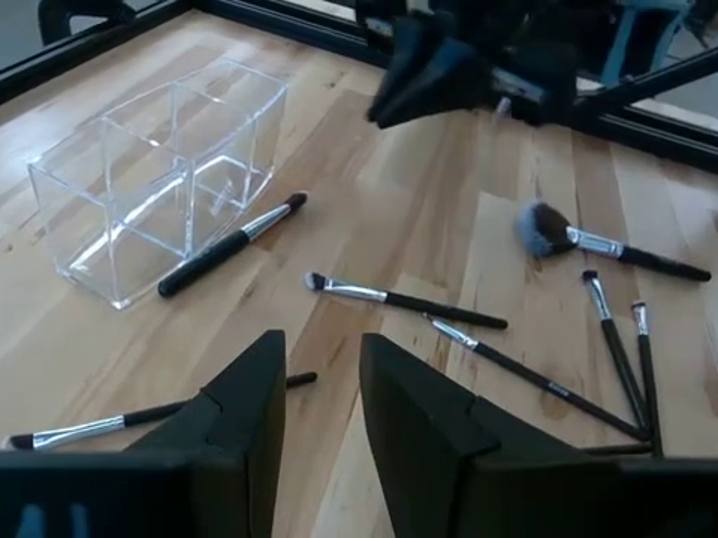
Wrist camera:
Q1. Which way, and how far, should the hand shift sideways to be centered on the thin brush at (105, 426), in cm? Reply in plain English.
A1. Probably 9.8 centimetres left.

Q2. How much reach is still needed along the approach axis to get level with the thin brush at (105, 426), in cm? Reply in plain English.
A2. 9.6 centimetres or so.

